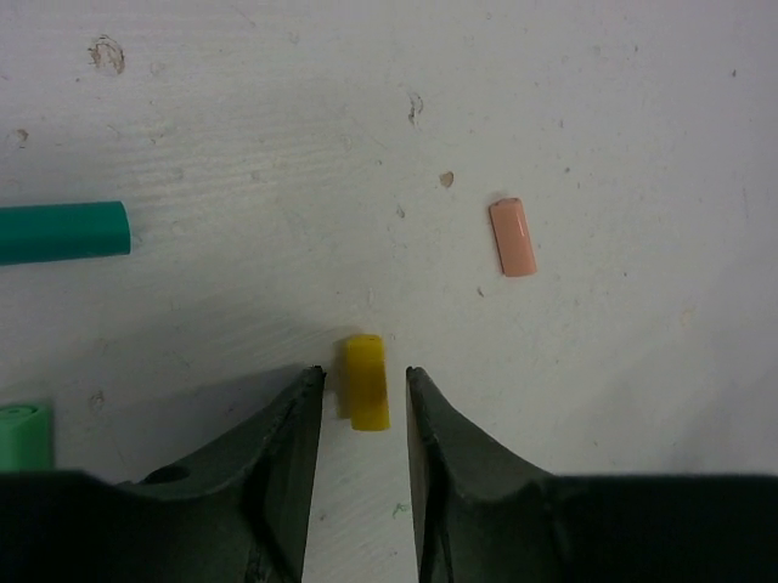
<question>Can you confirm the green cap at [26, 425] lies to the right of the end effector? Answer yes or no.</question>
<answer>no</answer>
